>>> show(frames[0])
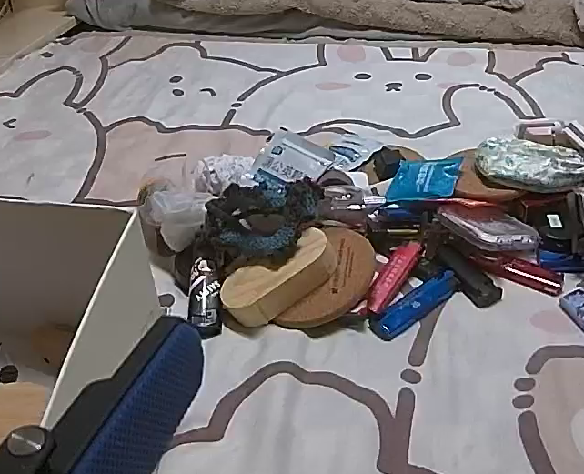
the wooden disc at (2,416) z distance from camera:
27.5 cm
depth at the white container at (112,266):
25.9 cm
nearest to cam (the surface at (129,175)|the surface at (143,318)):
The surface at (143,318)
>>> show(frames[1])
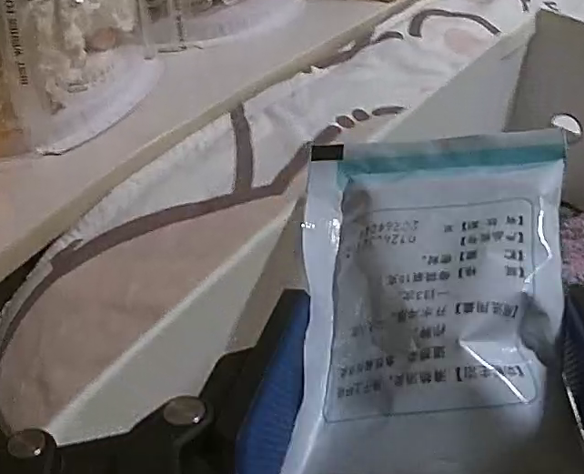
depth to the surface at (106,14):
36.0 cm
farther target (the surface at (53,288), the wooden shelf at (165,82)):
The wooden shelf at (165,82)
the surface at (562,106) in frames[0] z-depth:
65.7 cm
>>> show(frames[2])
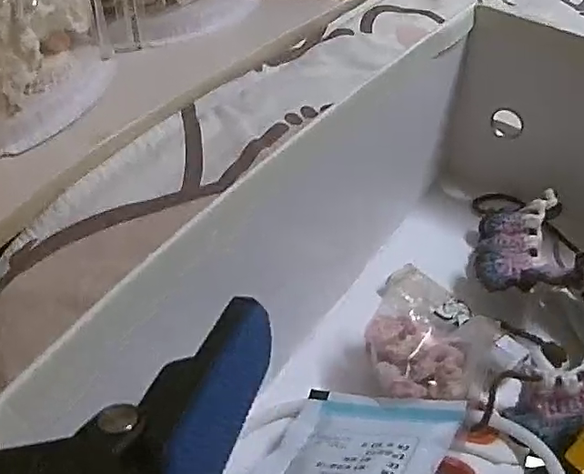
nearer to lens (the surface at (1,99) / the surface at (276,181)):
The surface at (276,181)
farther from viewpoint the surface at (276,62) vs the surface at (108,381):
The surface at (276,62)
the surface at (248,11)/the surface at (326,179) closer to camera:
The surface at (326,179)
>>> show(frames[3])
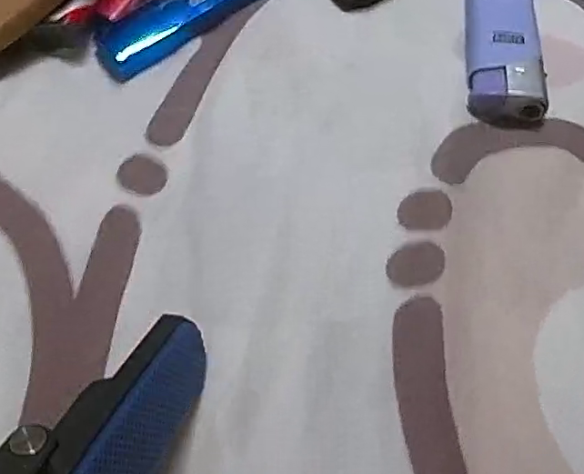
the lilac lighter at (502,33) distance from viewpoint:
15.4 cm
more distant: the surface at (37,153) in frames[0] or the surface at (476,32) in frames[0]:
The surface at (476,32) in frames[0]
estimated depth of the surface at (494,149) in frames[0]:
49.2 cm
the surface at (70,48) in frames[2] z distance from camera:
38.0 cm
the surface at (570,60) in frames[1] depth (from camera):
26.0 cm
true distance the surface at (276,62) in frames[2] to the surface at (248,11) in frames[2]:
9.2 cm
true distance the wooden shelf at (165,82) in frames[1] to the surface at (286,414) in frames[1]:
35.6 cm
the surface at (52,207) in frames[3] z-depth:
13.9 cm
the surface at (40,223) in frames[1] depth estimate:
30.8 cm
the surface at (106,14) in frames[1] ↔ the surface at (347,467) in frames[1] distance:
35.5 cm
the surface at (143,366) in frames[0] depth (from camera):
9.6 cm
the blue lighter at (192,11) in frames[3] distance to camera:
16.7 cm
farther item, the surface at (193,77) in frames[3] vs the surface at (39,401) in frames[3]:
The surface at (193,77) in frames[3]
